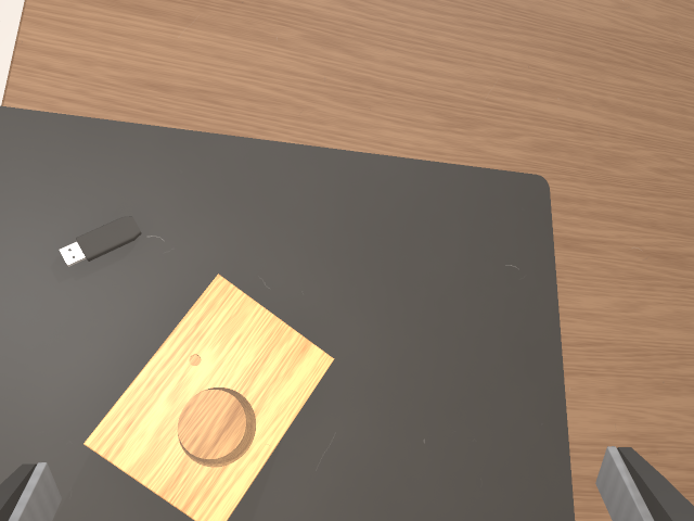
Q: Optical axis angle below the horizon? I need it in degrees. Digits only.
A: 69
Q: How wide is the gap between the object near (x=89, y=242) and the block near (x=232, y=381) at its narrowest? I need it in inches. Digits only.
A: 2.4
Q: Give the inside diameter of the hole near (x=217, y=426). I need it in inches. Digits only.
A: 1.7
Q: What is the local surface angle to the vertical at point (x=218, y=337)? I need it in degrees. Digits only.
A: 90
